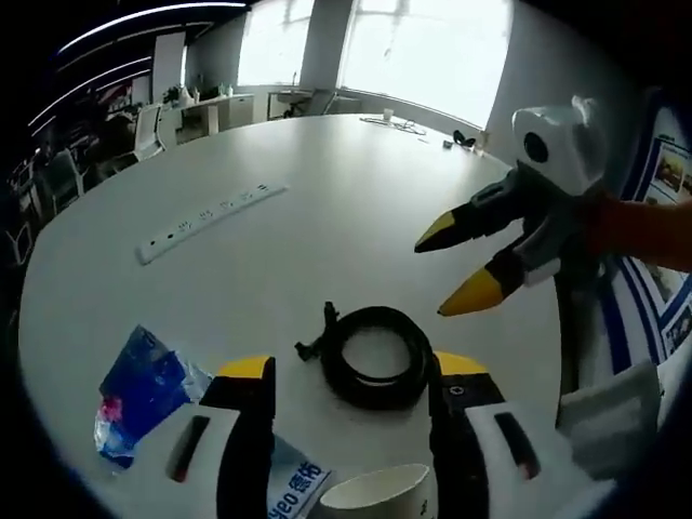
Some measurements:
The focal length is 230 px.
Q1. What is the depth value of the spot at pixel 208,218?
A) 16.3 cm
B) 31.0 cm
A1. B

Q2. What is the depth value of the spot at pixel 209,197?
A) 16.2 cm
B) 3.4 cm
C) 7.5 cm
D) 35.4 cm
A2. D

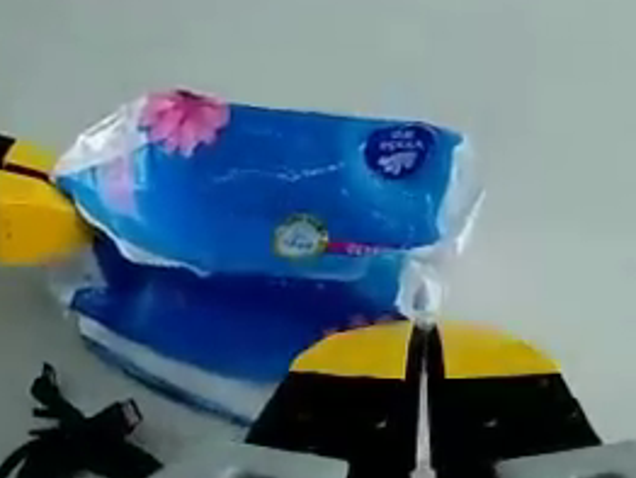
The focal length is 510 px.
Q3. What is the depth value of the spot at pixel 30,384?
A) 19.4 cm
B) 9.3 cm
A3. A

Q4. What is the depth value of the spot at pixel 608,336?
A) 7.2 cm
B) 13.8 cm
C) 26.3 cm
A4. B

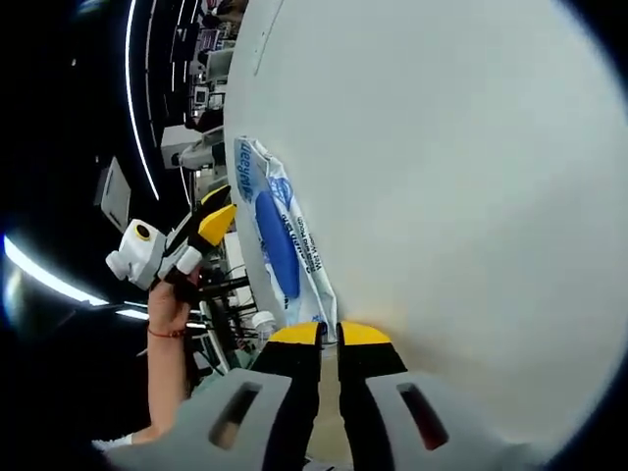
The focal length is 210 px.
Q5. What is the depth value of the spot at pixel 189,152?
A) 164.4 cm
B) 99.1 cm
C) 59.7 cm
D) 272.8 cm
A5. D

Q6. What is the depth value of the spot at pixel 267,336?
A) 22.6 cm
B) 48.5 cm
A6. A

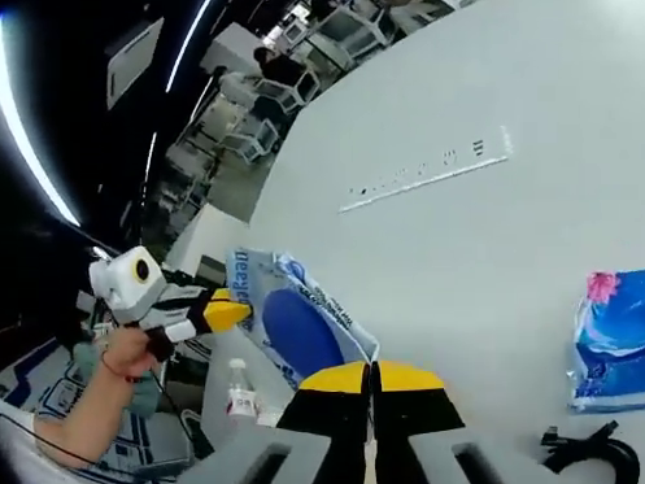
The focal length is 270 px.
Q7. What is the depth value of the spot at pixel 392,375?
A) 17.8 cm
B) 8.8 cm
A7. B

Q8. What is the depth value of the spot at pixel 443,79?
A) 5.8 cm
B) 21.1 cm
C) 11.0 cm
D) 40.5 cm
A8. D

